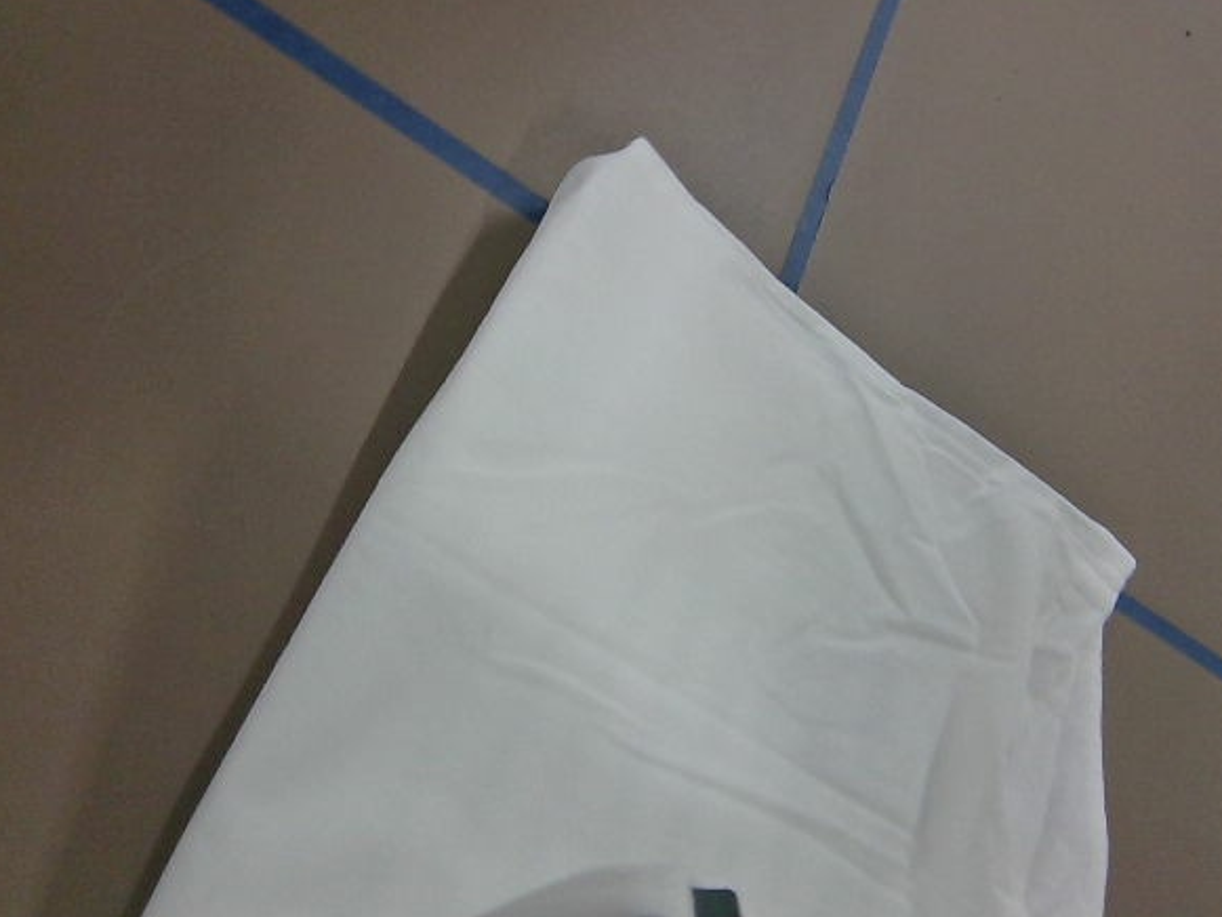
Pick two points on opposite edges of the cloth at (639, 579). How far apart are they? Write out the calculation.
Physical span ≈ 24.9 cm
Endpoints: (639, 141), (639, 865)
Span in the image = 865 − 141 = 724 px
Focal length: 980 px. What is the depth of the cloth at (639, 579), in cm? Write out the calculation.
Depth = focal length × physical span ÷ span in the image = 980 × 24.9 ÷ 724 = 33.7 cm
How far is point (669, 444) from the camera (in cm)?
34.7
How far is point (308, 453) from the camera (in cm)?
29.0
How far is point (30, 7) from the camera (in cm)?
27.1
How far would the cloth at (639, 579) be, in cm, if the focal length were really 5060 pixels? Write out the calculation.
Depth = focal length × physical span ÷ span in the image = 5060 × 24.9 ÷ 724 = 174.0 cm
